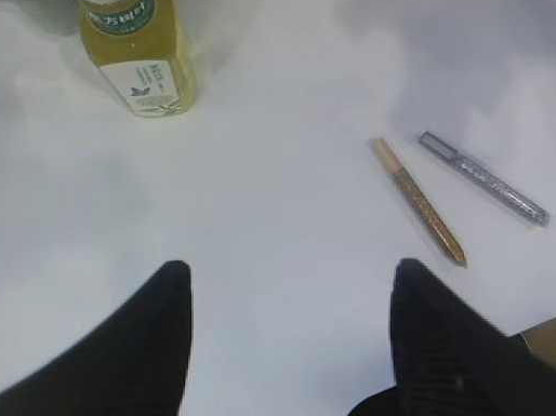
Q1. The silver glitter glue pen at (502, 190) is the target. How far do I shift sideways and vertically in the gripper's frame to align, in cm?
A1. right: 18.4 centimeters / down: 12.0 centimeters

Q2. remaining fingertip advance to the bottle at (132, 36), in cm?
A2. about 22.6 centimeters

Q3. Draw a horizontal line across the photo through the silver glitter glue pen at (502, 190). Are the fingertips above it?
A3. no

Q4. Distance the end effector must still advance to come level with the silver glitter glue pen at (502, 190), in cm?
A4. about 31.8 centimeters

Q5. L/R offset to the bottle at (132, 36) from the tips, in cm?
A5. left: 9.5 centimeters

